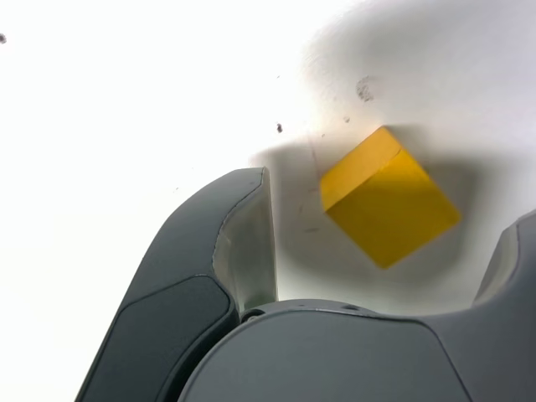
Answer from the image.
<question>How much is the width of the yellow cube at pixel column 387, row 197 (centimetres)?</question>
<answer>5.3 centimetres</answer>
